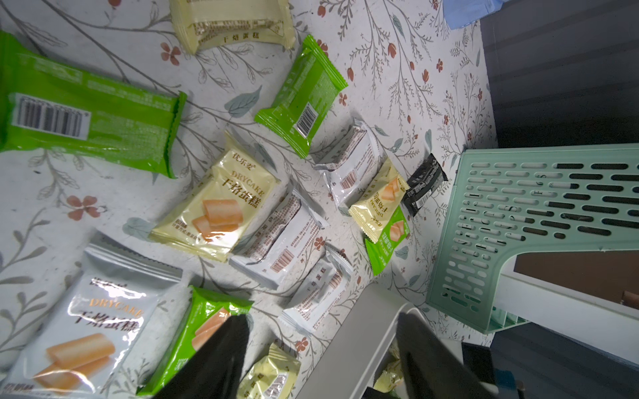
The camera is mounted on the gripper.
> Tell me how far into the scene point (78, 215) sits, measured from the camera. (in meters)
0.132
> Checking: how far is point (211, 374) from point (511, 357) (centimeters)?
92.8
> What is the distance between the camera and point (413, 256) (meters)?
0.348
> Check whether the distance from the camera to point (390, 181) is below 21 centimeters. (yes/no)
no
